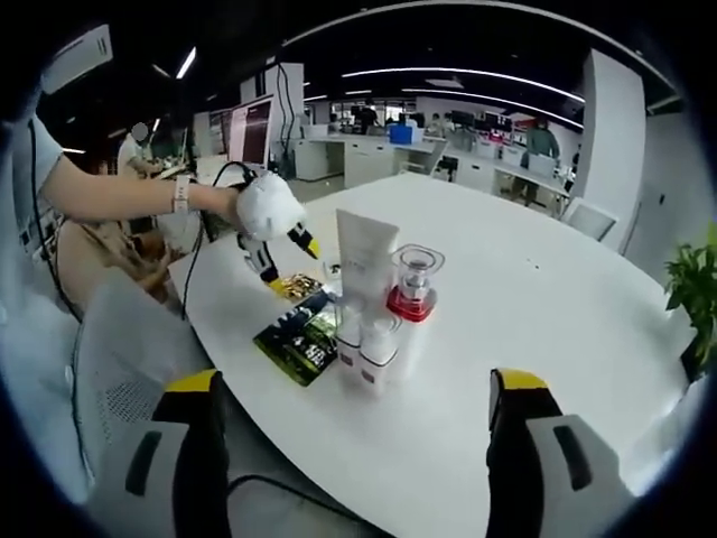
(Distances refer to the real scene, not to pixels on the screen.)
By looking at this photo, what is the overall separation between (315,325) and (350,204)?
0.51m

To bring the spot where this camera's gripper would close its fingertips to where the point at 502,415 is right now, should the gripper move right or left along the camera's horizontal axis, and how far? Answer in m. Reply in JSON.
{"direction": "right", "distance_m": 0.044}

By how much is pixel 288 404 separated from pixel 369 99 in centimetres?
581.7

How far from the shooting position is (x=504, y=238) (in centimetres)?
57.6

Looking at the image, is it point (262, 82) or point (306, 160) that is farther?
point (306, 160)

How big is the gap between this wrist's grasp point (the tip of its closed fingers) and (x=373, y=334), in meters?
0.06

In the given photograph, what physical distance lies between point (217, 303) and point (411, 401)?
348 millimetres

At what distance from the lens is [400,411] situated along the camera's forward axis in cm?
22.4

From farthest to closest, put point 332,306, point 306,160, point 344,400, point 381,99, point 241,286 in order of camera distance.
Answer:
point 381,99 → point 306,160 → point 241,286 → point 332,306 → point 344,400

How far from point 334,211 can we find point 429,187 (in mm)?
497

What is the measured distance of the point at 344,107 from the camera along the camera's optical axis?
14.859ft

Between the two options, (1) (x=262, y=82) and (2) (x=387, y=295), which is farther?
(1) (x=262, y=82)

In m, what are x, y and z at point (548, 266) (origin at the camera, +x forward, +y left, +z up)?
(0.462, -0.495, 0.008)

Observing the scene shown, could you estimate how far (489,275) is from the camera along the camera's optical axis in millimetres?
432

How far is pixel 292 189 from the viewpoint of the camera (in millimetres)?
3297

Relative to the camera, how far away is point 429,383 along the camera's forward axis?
253 millimetres

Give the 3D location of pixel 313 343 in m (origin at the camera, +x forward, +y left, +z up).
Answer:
(0.303, 0.058, -0.099)

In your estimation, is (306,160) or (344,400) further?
(306,160)

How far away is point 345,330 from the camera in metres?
0.20

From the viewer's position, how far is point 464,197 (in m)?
0.86

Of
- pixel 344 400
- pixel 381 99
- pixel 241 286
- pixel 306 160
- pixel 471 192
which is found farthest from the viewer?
pixel 381 99

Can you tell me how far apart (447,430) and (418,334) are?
4.93 inches

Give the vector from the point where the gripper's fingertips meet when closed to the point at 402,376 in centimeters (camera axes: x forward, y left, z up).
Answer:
(12.6, -4.3, -7.0)

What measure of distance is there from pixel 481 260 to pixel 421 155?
259.7cm

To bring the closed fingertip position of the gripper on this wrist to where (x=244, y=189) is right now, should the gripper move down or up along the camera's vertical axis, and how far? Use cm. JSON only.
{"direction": "up", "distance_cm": 14.1}

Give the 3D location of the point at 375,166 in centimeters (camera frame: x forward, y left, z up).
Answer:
(272.9, -24.3, 127.2)

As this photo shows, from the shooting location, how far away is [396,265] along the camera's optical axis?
0.19m
